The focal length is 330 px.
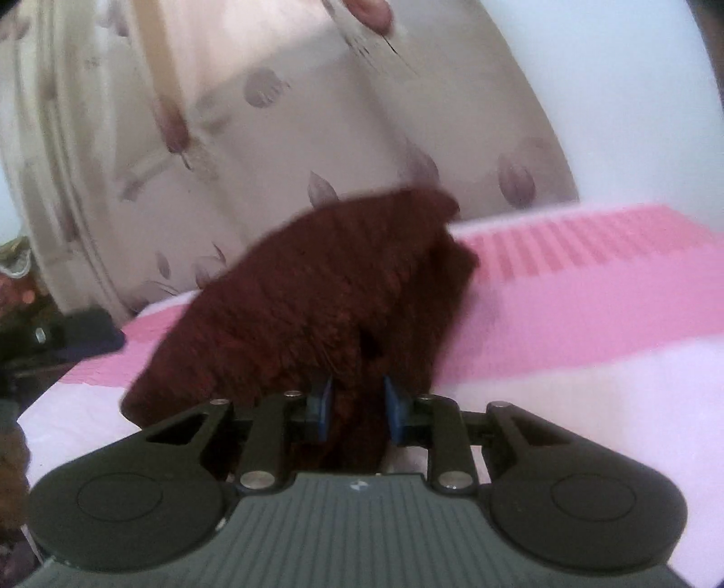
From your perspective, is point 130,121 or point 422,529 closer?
point 422,529

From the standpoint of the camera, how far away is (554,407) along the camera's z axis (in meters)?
0.156

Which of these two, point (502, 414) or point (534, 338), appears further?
point (534, 338)

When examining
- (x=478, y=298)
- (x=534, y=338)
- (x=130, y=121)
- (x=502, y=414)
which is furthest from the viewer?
(x=130, y=121)

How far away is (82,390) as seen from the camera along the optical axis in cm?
48.8

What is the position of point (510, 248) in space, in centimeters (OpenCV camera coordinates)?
(18.3, -6.2, 36.1)

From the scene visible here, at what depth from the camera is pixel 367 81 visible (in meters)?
0.400

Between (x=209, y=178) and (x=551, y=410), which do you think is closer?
(x=551, y=410)

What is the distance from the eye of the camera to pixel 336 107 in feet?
1.556

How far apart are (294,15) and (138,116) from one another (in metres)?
0.446

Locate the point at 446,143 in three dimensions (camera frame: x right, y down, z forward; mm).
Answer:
(133, -227, 432)

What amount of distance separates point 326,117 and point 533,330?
454 millimetres

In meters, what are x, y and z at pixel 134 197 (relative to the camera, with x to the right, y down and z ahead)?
(-0.553, -0.260, 0.685)

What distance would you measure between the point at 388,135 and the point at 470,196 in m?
0.158

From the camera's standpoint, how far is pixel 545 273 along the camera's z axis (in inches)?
11.09

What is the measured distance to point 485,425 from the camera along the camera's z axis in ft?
0.272

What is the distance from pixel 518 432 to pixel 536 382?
130mm

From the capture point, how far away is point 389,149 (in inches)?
19.24

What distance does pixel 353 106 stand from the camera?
0.467 metres

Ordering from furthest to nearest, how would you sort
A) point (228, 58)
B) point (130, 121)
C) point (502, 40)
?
point (130, 121)
point (228, 58)
point (502, 40)

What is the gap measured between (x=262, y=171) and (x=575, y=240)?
0.517 meters

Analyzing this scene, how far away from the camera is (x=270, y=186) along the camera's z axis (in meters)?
0.581

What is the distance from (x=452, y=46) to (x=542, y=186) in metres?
0.251
